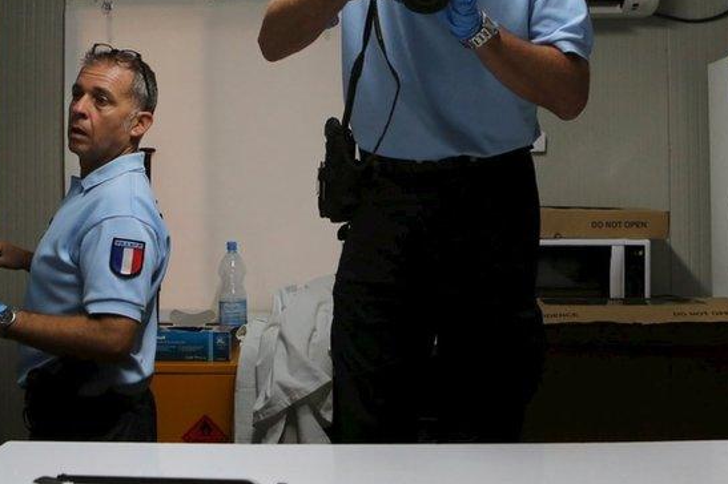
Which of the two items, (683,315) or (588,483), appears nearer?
(588,483)

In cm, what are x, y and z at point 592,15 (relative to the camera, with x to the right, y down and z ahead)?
(91, -91, 298)

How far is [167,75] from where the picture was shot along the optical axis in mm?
3089

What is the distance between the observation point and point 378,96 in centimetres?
137

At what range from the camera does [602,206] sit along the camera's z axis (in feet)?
10.2

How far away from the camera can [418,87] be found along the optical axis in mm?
1345

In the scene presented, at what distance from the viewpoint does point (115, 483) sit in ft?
2.26

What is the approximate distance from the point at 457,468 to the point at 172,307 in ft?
8.12

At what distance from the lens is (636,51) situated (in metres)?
3.06

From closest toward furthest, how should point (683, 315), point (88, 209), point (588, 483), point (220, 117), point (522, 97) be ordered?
1. point (588, 483)
2. point (522, 97)
3. point (88, 209)
4. point (683, 315)
5. point (220, 117)

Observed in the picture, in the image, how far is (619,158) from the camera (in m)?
3.09

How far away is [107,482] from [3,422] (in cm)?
280

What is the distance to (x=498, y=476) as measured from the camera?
80 centimetres

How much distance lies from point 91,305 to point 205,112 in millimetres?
1721

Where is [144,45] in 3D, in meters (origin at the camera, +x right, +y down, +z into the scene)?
(-0.90, -0.81, 3.09)

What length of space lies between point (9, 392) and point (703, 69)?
311 centimetres

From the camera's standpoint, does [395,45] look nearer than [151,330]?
Yes

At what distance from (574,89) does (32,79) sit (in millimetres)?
2557

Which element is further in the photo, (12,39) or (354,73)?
(12,39)

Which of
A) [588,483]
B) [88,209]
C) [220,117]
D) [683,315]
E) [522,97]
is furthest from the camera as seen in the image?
[220,117]

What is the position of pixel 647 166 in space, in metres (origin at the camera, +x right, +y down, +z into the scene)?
(1.15, -0.31, 3.09)

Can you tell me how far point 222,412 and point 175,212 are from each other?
954 millimetres

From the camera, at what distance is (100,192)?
5.31 feet
